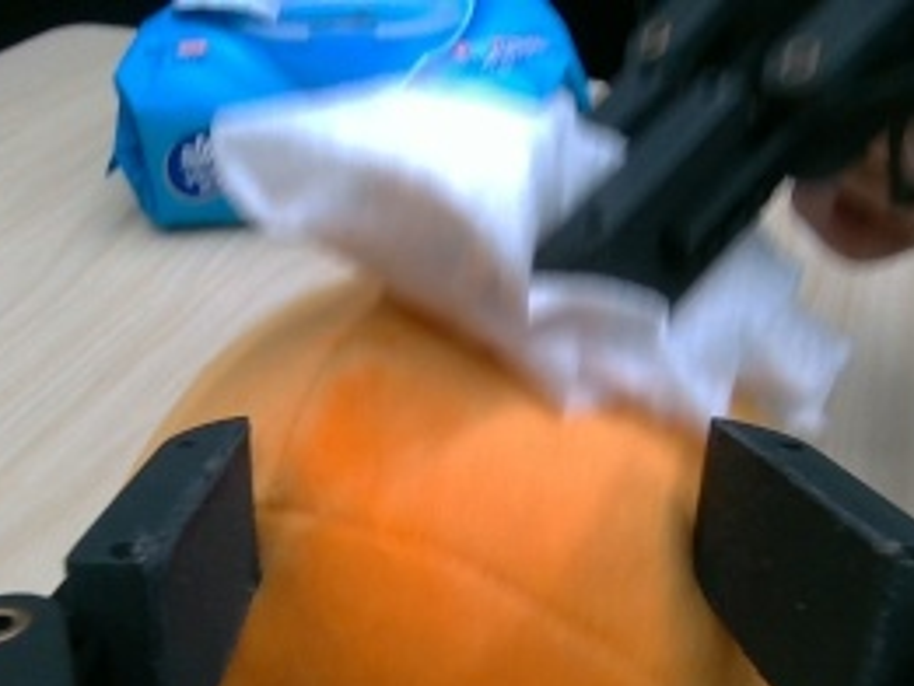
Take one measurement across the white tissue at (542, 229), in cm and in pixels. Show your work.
Real size ≈ 3.4 cm
Edges: (477, 339), (601, 131)
Size in the image = √((601 - 477)² + (339 - 131)²) = 242 px
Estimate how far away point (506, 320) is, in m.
0.100
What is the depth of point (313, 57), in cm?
30.5
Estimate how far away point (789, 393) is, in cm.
13.1
